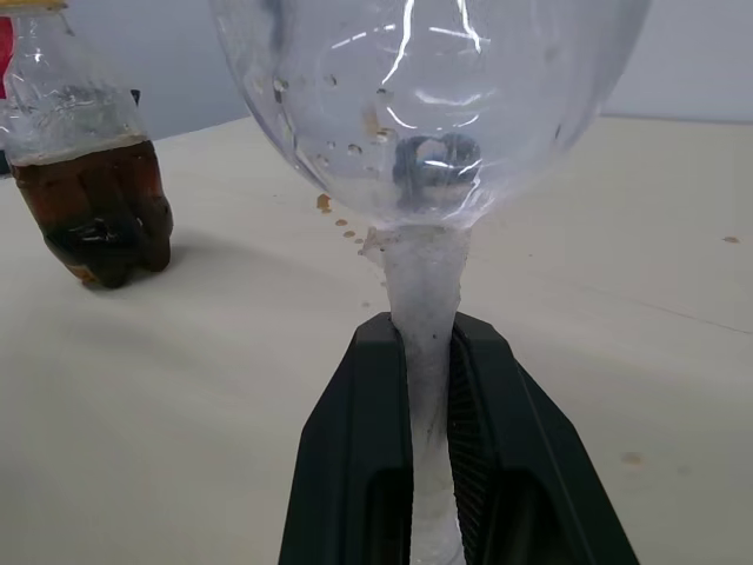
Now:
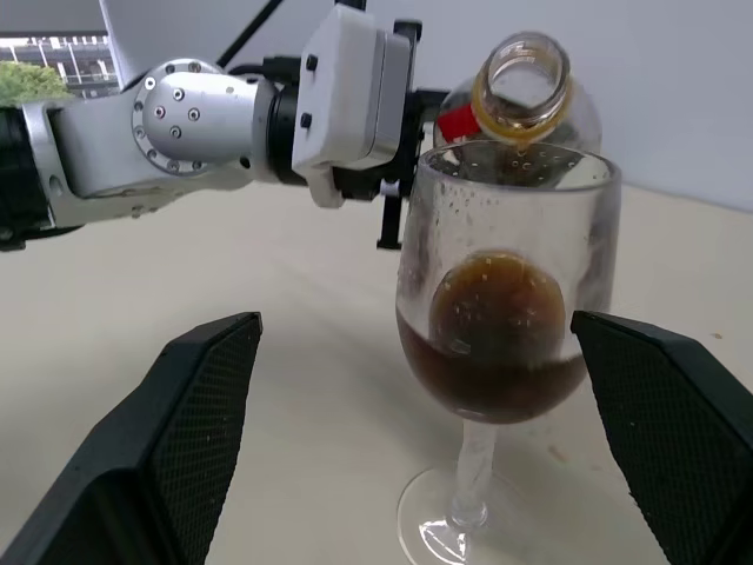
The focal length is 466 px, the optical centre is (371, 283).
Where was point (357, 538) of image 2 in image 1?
out of view
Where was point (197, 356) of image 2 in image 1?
on the gripper
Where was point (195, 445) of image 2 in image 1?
on the gripper
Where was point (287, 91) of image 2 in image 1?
out of view
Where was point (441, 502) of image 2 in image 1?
out of view
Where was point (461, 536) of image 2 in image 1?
out of view
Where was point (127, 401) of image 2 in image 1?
on the gripper
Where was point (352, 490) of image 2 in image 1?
out of view
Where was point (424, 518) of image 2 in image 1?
out of view
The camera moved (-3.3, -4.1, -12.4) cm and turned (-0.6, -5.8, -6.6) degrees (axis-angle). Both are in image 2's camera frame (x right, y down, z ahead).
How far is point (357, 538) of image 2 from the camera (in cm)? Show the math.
Same point in image 1: out of view, so can't triangulate
Depth by eye ≈ 21.6 cm
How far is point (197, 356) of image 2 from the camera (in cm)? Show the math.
Same point in image 1: it moves with the camera, so can't triangulate
Depth by eye ≈ 7.2 cm
